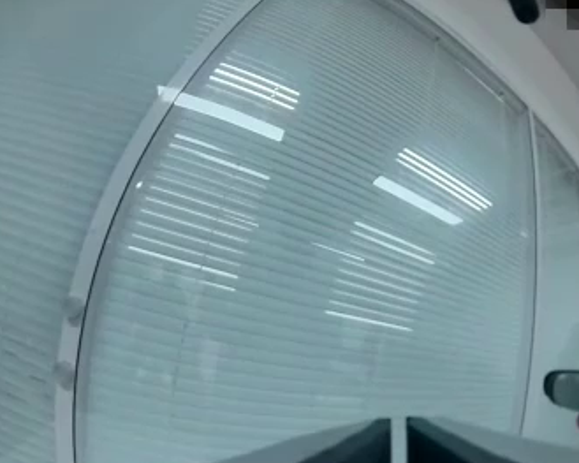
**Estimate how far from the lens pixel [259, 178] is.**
The depth is 53.5 centimeters.

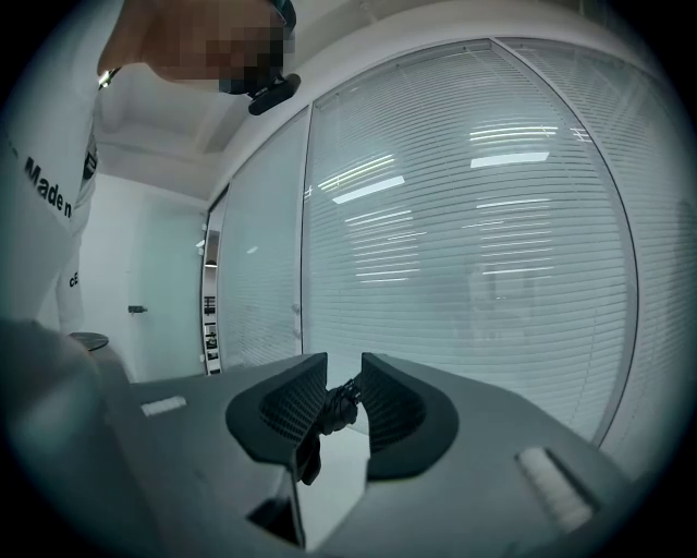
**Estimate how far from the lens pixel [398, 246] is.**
The depth is 45.6 centimeters.

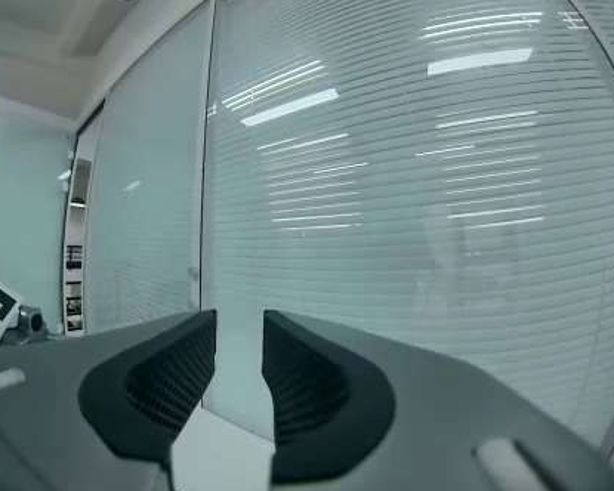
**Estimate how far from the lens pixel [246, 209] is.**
The depth is 54.7 centimeters.

